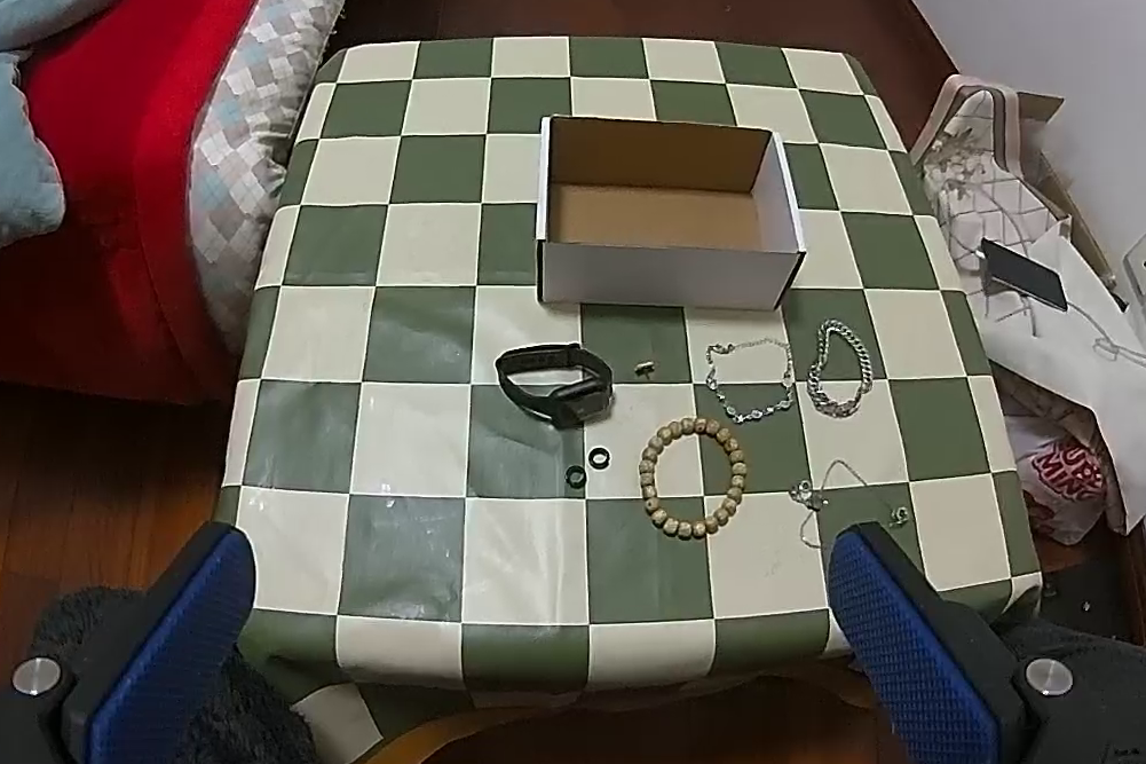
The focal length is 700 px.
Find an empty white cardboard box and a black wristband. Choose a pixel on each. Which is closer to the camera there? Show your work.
Empty white cardboard box: pixel (665, 215), depth: about 53.8 cm
Black wristband: pixel (556, 384), depth: about 46.4 cm
Compare the depths: 46.4 < 53.8
Closer to the camera: black wristband
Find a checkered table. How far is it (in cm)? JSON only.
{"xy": [419, 542], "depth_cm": 40.7}
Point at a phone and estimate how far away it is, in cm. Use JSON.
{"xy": [1022, 273], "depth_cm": 80.2}
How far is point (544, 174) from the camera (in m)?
0.467
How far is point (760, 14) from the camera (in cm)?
143.0
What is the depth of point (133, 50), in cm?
58.9
